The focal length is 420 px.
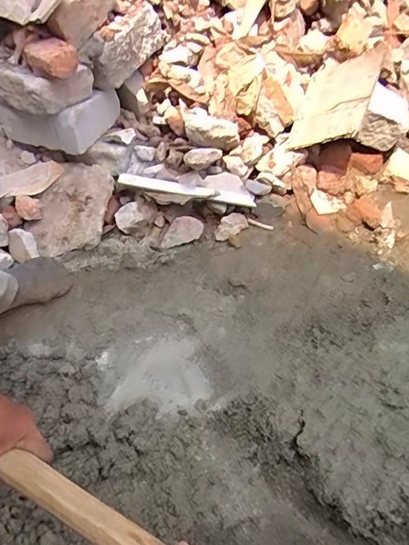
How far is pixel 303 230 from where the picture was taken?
3.466ft

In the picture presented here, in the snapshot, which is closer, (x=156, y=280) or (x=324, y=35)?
(x=156, y=280)

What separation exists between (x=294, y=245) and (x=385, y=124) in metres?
0.370

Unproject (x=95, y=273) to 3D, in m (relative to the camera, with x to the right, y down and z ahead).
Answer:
(-0.250, 0.002, 0.958)

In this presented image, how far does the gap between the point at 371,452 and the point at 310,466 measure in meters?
0.098

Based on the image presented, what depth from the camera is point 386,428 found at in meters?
0.683

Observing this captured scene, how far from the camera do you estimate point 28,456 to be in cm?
42.0

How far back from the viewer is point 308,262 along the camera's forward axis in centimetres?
101.8

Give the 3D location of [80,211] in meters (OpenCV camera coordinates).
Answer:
(-0.282, -0.139, 0.953)

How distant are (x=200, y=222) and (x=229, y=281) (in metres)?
0.154

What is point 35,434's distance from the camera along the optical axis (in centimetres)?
44.2

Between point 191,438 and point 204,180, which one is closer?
point 191,438

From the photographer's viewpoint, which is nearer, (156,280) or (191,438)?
(191,438)

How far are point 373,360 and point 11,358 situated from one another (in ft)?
2.372

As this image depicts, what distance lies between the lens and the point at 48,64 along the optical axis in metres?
0.780

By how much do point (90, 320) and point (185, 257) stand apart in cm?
26.2

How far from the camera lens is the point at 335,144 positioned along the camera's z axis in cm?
109.4

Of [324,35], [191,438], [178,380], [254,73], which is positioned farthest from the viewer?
[324,35]

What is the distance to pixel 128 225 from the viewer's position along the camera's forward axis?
3.292 ft

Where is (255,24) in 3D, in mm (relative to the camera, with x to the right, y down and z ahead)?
(128, -625, 1054)

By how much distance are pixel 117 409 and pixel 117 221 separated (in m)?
0.431

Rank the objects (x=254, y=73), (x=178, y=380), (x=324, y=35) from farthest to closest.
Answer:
1. (x=324, y=35)
2. (x=254, y=73)
3. (x=178, y=380)

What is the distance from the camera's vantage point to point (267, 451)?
0.745m
